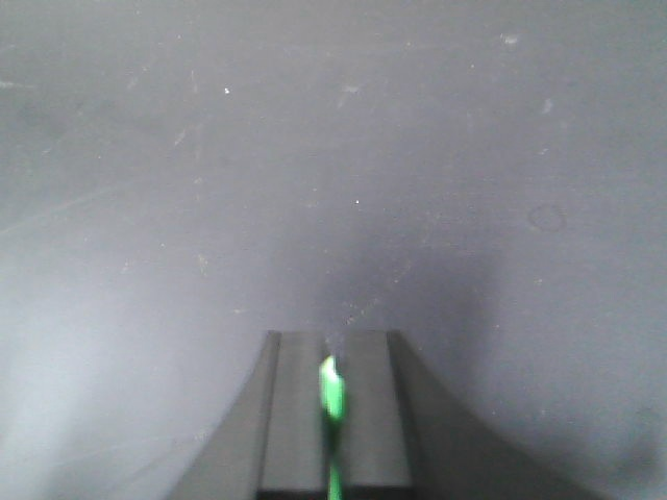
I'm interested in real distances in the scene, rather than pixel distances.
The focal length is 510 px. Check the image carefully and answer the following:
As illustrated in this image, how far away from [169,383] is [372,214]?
10.9 cm

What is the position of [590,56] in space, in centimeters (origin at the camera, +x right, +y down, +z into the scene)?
(10.4, -7.2, 20.9)

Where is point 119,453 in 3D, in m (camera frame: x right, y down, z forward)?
(-0.086, 0.088, 0.210)

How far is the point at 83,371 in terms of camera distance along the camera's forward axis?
0.23 metres

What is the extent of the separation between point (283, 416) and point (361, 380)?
0.02m

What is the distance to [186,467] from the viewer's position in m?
0.23

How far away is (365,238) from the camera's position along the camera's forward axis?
211mm

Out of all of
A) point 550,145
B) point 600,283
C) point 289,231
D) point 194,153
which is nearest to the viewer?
point 600,283

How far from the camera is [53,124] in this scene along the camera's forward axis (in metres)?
0.30

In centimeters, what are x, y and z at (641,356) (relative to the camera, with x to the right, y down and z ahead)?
(9.9, 3.9, 16.6)

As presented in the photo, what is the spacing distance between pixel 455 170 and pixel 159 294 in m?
0.14

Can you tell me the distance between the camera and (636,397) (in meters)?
0.16

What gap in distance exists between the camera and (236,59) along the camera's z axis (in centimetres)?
27.1

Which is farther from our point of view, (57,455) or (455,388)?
(57,455)

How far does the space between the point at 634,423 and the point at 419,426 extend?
12.0 centimetres

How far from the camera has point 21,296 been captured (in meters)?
0.26

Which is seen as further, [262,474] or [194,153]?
[194,153]

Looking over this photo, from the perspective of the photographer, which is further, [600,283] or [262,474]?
[600,283]

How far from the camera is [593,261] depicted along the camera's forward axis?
181 millimetres

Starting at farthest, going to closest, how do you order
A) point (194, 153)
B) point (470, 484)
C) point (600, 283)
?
point (194, 153) > point (600, 283) > point (470, 484)

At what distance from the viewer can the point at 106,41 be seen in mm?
310

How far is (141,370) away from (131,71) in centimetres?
17.0

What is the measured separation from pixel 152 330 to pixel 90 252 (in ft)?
0.19
